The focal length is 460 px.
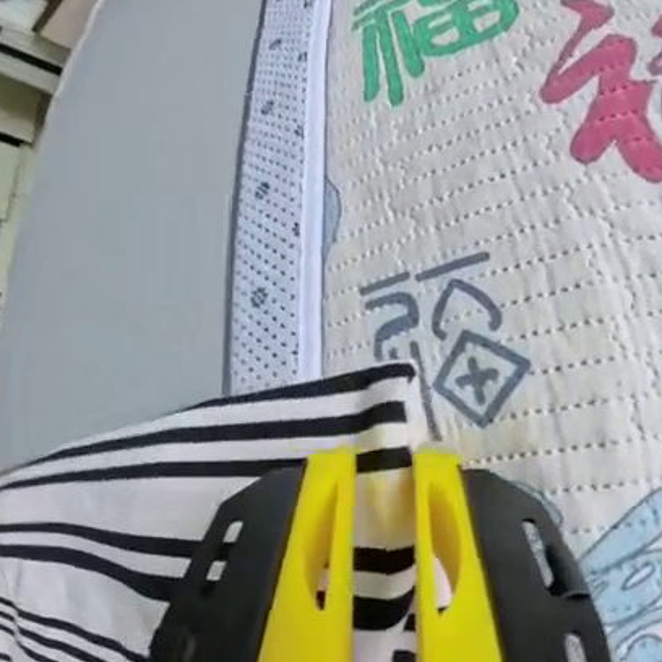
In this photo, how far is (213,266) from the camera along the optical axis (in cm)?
29.4

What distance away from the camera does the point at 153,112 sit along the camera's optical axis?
1.373 feet

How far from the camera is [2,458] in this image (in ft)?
1.569

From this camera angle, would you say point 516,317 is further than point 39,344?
No

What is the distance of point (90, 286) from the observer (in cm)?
40.3

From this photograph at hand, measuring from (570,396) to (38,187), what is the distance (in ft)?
2.488

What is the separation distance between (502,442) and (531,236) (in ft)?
0.304

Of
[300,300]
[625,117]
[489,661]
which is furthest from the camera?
[300,300]

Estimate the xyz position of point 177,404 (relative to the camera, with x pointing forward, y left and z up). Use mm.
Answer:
(283, 97, -42)

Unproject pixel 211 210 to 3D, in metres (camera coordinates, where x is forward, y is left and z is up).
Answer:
(0.313, 0.080, 0.084)

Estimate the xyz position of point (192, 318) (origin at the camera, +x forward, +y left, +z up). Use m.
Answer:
(0.292, 0.088, 0.010)

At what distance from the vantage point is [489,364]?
18.9 cm

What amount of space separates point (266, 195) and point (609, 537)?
0.871ft

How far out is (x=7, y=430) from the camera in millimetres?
478

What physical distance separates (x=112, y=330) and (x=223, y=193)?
0.139 m

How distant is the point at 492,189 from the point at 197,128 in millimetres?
247

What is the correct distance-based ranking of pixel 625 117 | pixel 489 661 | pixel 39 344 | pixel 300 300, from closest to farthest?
pixel 489 661 → pixel 625 117 → pixel 300 300 → pixel 39 344

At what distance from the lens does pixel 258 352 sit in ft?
0.857

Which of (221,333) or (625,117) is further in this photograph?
(221,333)

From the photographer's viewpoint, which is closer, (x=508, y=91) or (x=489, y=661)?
(x=489, y=661)

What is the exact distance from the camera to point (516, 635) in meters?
0.057

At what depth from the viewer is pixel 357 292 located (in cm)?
24.4

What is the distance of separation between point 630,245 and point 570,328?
0.149ft
